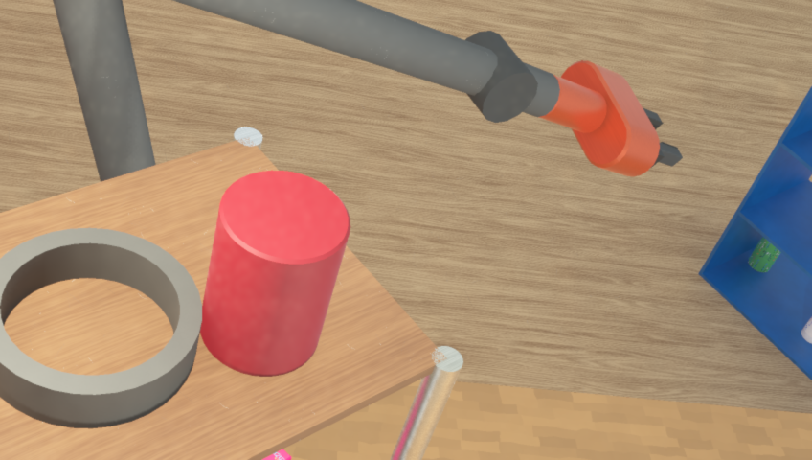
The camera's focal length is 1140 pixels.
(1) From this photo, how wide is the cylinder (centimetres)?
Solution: 5.5 cm.
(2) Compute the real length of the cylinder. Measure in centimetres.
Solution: 9.5 cm.
